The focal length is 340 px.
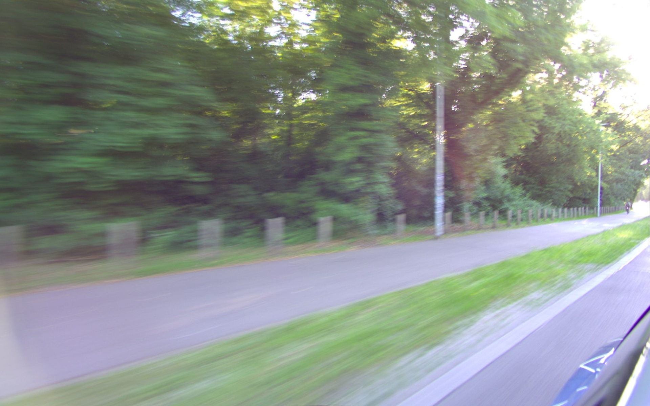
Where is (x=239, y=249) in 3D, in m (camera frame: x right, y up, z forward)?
(-2.07, -1.23, 8.59)

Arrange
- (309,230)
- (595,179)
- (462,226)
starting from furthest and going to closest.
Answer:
(595,179)
(462,226)
(309,230)

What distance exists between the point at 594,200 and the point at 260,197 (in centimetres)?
4308

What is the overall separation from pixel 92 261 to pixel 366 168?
7.36 m

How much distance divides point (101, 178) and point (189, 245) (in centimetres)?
240

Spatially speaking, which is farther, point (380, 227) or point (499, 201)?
point (499, 201)

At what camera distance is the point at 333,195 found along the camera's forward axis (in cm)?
1301

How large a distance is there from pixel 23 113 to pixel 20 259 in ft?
9.14

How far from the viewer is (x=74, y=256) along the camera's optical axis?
6.60 meters

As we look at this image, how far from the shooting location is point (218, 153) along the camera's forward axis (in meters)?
13.5

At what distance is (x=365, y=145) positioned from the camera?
32.1ft

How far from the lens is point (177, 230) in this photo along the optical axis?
25.8ft

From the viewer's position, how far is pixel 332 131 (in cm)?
1046

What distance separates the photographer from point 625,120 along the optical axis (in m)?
36.5

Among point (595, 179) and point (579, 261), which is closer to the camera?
point (579, 261)

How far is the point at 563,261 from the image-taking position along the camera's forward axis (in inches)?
320

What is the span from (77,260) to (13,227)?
46.2 inches

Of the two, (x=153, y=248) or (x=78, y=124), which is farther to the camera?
(x=78, y=124)

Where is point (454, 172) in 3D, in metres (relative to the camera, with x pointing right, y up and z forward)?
(7.13, 1.38, 17.87)

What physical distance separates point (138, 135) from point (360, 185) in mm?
6153

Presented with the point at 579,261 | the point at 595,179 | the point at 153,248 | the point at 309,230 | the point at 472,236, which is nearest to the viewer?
the point at 153,248

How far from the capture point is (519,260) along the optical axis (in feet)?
24.4

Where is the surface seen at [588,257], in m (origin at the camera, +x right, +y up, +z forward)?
(6.92, -1.44, 8.67)
